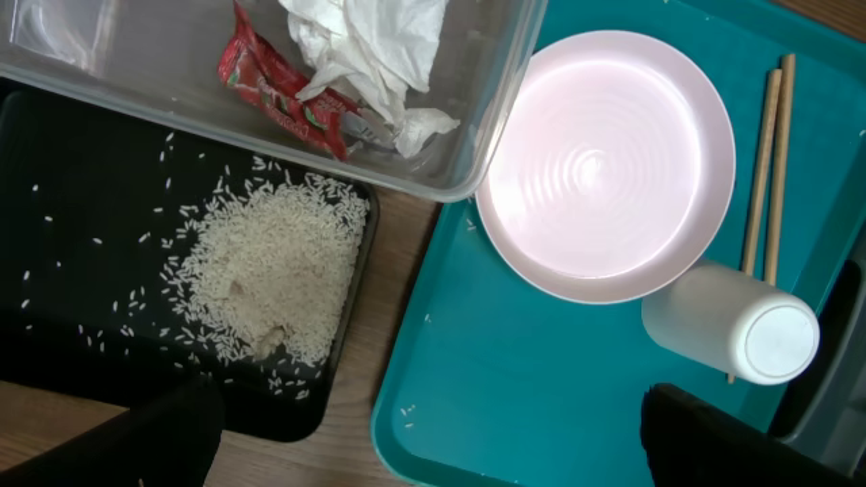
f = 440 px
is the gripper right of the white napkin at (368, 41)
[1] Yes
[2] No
[1]
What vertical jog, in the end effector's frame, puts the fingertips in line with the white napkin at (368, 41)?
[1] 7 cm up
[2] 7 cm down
[1]
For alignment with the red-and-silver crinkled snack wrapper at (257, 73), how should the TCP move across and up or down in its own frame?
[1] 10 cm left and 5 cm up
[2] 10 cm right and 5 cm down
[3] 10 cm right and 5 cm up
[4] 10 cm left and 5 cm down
[1]
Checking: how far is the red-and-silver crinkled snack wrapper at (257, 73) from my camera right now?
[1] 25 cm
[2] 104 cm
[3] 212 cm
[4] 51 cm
[1]
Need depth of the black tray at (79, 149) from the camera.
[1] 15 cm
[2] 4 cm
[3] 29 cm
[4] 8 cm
[3]
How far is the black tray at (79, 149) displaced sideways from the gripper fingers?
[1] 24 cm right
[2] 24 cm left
[2]
